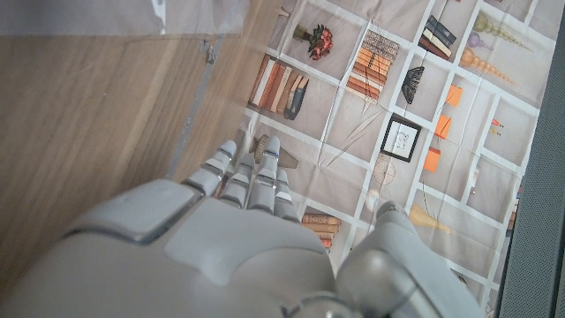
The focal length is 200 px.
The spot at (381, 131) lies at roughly 569 mm from the camera.
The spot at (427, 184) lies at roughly 576 mm from the camera.
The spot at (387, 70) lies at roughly 576 mm from the camera.
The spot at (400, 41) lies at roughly 583 mm from the camera.
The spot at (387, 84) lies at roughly 575 mm from the camera.
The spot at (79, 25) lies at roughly 99 mm from the camera.
